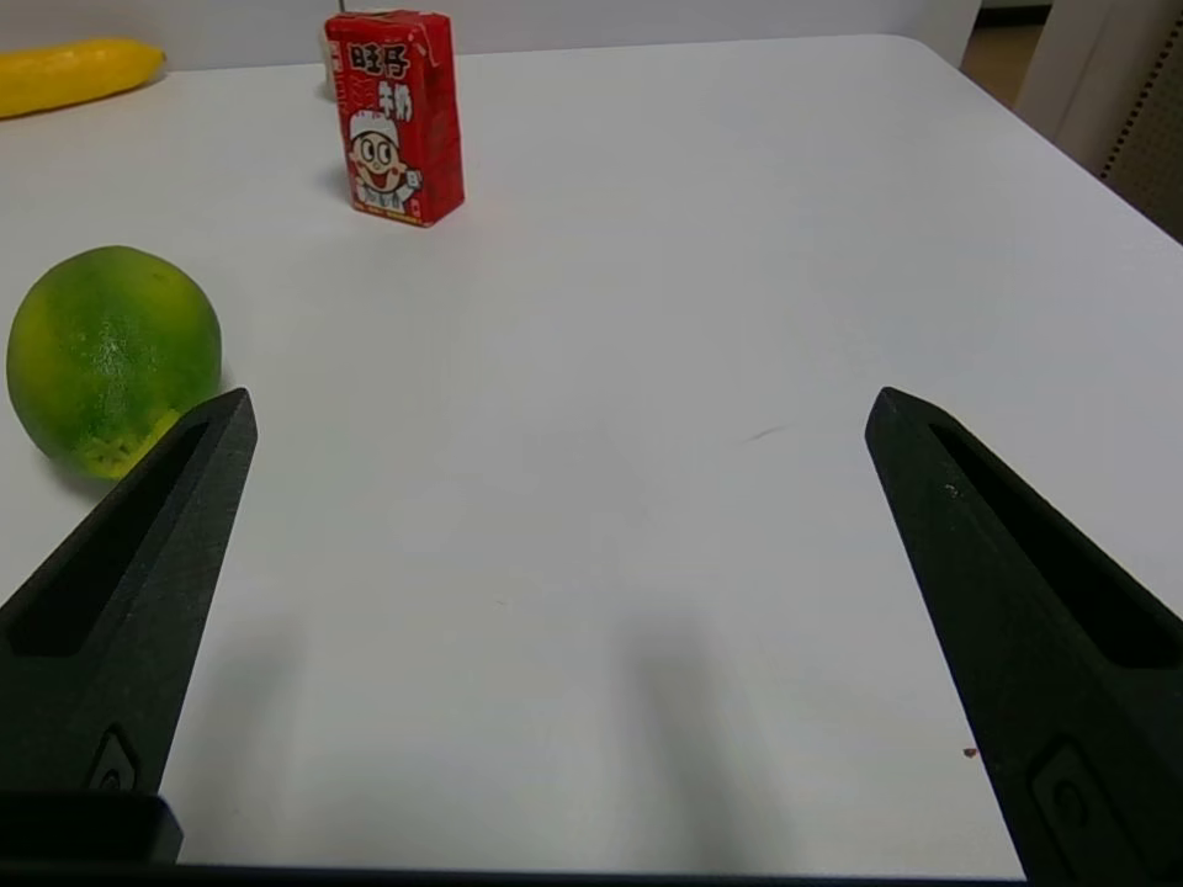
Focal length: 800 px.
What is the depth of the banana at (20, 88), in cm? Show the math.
Real size: about 3.8 cm
Endpoints: (15, 52), (24, 113)
Size in the image = sqrt((24 - 15)^2 + (113 - 52)^2) = 62 px
Distance from the camera = focal length * real size / size in the image = 800 * 3.8 / 62 = 49.0 cm
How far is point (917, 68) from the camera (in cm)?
51.6
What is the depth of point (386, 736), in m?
0.197
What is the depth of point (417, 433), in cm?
27.9
